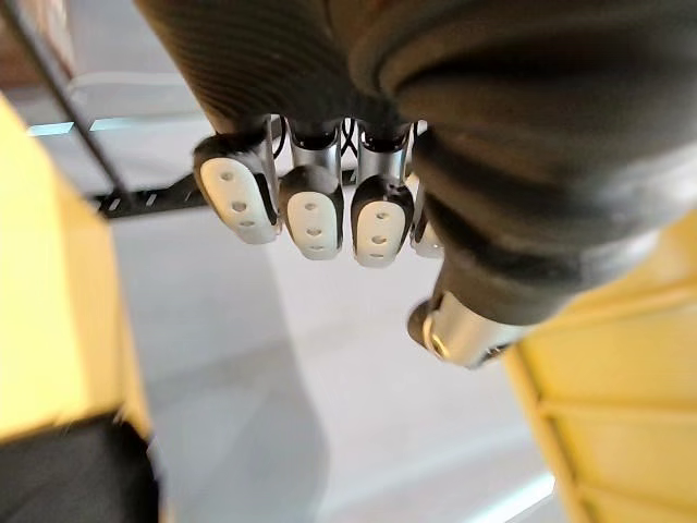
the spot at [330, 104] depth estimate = 0.08 m
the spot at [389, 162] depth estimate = 0.11 m
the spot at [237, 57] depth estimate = 0.07 m
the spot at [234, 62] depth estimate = 0.07 m
